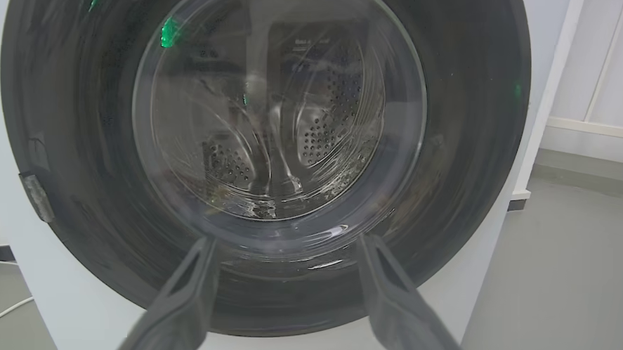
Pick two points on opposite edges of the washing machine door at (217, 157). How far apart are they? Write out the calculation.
Real span ≈ 48.8 cm
Edge pixels: (15, 157), (514, 157)
Span in pixels = 514 - 15 = 499 px
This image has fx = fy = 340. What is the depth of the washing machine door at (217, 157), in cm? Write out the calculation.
Depth = focal length × real span / span in pixels = 340 × 48.8 / 499 = 33.3 cm
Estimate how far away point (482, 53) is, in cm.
32.1
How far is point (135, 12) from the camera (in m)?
0.282
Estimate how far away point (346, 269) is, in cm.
42.3
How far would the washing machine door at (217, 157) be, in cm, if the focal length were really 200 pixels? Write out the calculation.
Depth = focal length × real span / span in pixels = 200 × 48.8 / 499 = 19.6 cm
